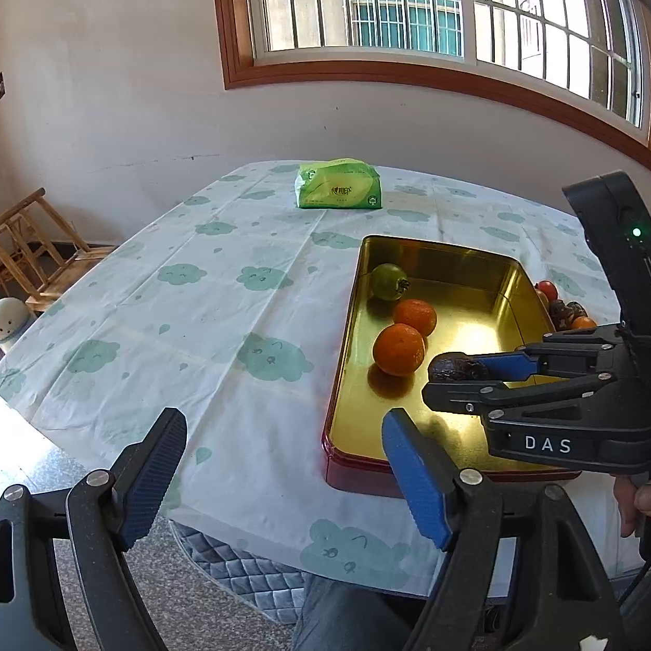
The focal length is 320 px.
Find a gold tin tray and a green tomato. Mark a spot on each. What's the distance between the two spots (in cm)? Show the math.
Gold tin tray: at (482, 295), depth ~ 30.2 cm
Green tomato: at (389, 281), depth ~ 28.5 cm
Offset in the image plane ~ 11.8 cm
Depth offset = 30.2 - 28.5 = 1.7 cm
Distance = sqrt(offset in the image plane**2 + depth offset**2) = sqrt(11.8**2 + 1.7**2) = 11.9 cm
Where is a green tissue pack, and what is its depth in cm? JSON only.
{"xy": [345, 182], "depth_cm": 45.4}
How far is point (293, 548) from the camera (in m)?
0.156
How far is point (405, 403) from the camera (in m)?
0.222
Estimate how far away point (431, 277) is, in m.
0.318
